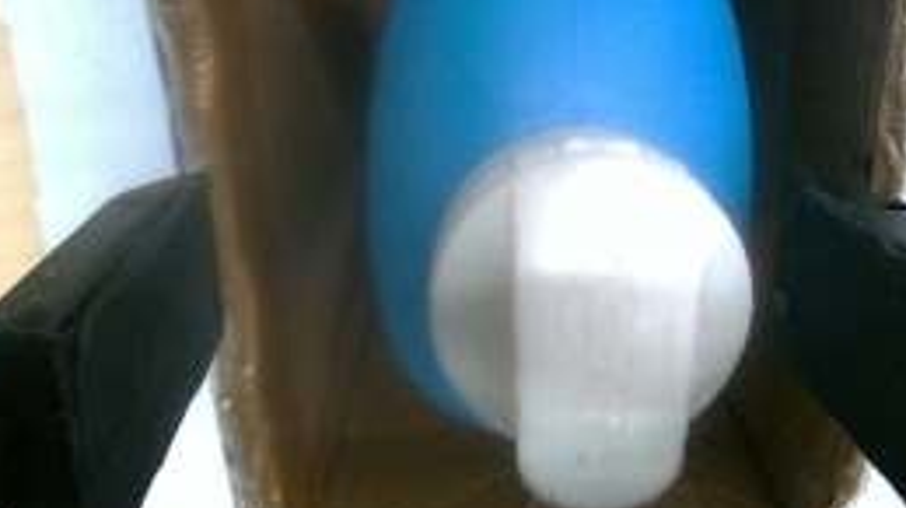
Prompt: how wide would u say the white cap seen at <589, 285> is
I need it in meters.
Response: 0.031 meters

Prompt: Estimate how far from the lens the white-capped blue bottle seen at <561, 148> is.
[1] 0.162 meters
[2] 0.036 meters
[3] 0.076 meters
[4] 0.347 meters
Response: 3

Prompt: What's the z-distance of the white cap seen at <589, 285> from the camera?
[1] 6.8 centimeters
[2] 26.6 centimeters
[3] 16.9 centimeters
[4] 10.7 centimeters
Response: 1

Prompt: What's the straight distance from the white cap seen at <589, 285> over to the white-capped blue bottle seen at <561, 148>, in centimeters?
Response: 1.5 centimeters

